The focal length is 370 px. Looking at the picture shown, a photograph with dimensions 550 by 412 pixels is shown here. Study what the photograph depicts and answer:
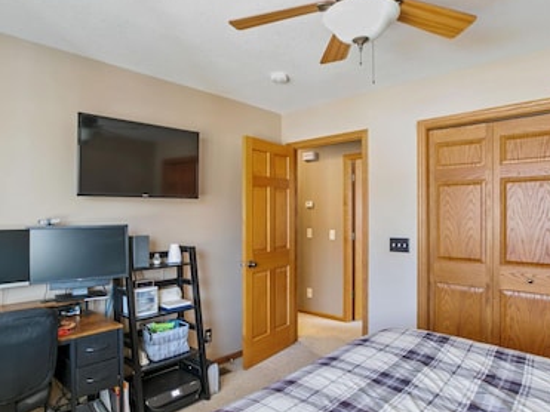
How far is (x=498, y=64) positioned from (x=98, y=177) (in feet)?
9.51

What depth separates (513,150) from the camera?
2.77 meters

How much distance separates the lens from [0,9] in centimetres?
206

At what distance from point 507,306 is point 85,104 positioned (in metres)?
3.31

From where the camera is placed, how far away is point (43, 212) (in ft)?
7.69

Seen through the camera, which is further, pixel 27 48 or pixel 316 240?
pixel 316 240

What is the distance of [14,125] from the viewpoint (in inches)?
89.6

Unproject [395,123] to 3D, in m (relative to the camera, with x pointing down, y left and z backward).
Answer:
(-0.66, -0.99, -3.26)

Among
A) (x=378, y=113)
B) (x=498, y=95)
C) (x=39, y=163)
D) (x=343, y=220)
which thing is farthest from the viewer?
(x=343, y=220)

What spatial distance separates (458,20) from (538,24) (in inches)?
40.6

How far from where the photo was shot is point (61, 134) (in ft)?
8.10

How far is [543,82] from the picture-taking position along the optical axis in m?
2.66

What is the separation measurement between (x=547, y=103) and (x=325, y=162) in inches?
105

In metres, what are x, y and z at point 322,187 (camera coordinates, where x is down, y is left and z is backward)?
(-0.21, -0.62, -5.05)

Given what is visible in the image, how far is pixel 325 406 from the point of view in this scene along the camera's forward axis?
48.5 inches

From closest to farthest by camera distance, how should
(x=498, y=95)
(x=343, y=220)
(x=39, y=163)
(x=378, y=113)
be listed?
(x=39, y=163)
(x=498, y=95)
(x=378, y=113)
(x=343, y=220)

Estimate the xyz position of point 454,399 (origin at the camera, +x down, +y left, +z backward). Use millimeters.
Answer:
(716, -656, -1320)

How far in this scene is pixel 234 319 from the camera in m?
3.44

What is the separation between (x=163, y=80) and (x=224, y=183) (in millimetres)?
991

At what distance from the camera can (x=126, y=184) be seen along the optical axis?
2.66 metres

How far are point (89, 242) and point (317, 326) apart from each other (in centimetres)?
306

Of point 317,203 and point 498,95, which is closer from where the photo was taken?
point 498,95

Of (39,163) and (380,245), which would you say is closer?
(39,163)
